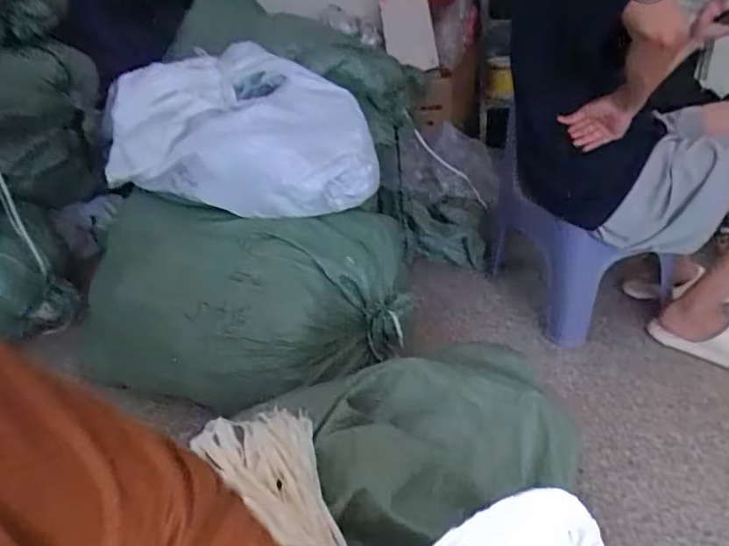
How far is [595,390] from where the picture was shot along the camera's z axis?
1199mm

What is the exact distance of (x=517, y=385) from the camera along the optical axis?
932 mm

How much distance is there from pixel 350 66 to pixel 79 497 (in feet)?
4.761

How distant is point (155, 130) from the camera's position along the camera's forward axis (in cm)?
130.7

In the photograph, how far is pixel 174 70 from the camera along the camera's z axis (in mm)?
1341

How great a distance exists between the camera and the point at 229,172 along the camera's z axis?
4.125 ft

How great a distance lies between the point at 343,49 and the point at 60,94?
0.941 meters

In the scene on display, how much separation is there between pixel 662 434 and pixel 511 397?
41.8cm

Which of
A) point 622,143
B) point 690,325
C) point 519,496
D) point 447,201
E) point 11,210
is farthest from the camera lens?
point 447,201

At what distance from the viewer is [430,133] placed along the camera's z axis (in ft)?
6.063

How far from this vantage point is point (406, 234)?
1652mm

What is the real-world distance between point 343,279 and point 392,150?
2.276 ft

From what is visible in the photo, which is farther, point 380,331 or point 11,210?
point 11,210

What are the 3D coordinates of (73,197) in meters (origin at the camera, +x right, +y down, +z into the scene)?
(-0.957, -0.249, 1.809)

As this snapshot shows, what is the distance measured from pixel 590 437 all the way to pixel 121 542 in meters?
1.025

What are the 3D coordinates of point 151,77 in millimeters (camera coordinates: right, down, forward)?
(-513, -471, 1324)

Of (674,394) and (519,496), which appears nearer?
(519,496)

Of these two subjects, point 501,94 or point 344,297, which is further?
point 501,94

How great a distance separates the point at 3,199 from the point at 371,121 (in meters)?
1.015

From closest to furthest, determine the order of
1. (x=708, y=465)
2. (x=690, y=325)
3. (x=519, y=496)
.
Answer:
(x=519, y=496) < (x=708, y=465) < (x=690, y=325)

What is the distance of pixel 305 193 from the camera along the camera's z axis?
3.979 feet

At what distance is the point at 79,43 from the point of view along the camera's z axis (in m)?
2.310

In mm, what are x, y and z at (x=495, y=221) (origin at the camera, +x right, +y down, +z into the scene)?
(363, -142, 1527)
